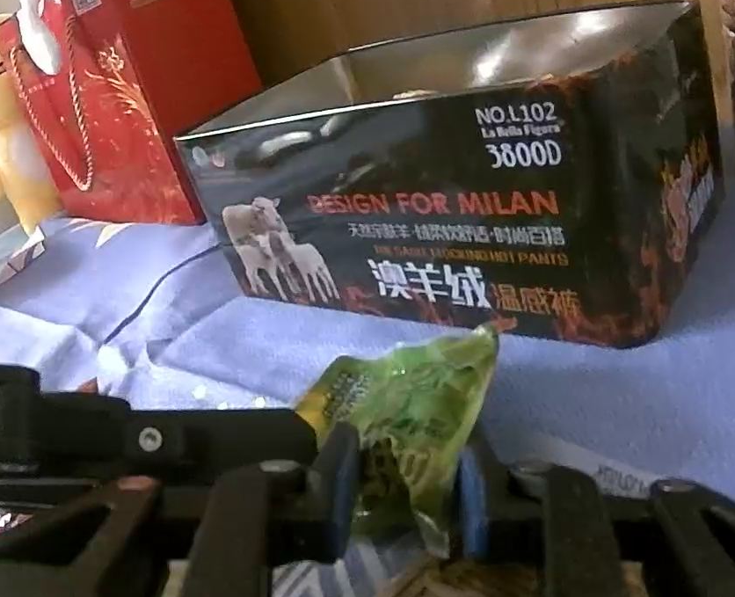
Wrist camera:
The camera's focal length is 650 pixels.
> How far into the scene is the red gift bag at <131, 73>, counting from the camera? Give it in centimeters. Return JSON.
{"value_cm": 38.7}
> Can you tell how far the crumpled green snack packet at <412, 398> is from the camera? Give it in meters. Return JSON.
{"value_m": 0.144}
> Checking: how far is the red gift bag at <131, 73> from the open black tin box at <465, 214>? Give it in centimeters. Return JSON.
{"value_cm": 28.9}
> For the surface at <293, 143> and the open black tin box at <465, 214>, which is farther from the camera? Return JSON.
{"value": "surface at <293, 143>"}
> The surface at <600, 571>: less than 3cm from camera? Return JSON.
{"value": false}
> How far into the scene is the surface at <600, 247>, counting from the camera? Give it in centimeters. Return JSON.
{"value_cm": 17.3}
